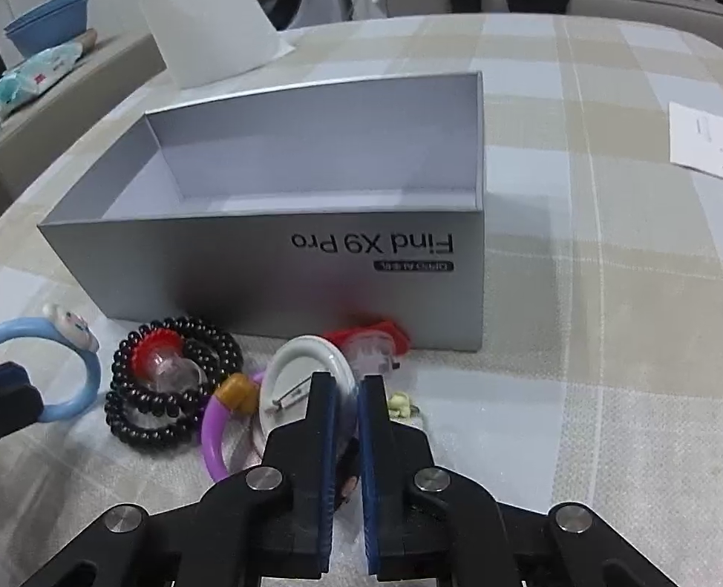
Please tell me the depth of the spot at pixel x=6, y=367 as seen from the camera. It's about 14.7 centimetres away.
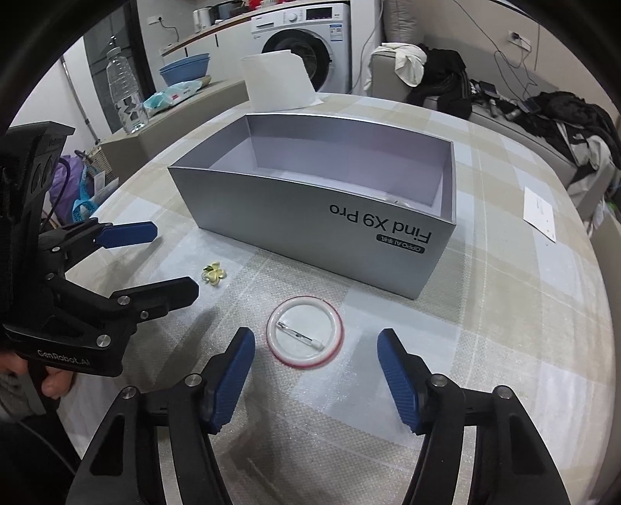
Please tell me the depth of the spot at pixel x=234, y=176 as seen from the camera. It's about 11.9 centimetres away.
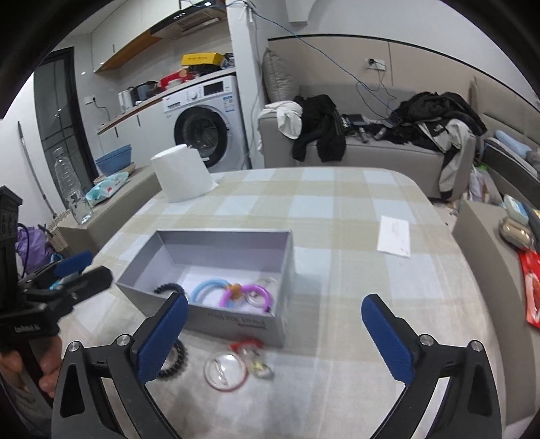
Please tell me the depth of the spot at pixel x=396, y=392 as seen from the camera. It's about 11.7 centimetres away.
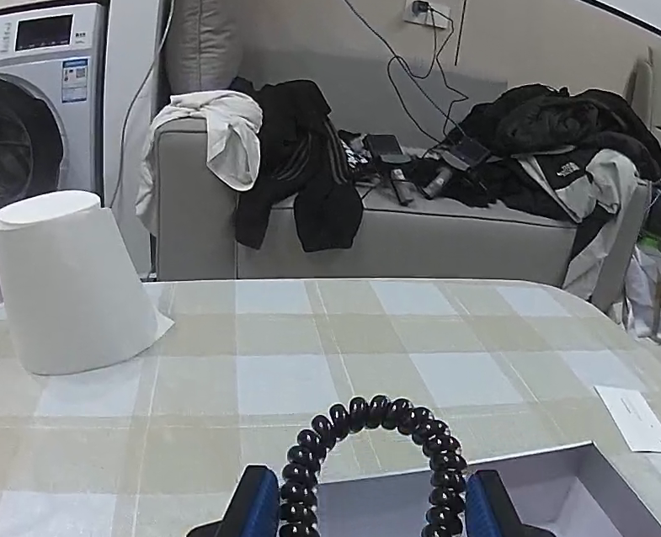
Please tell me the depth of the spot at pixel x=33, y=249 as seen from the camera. It's about 32.1 centimetres away.
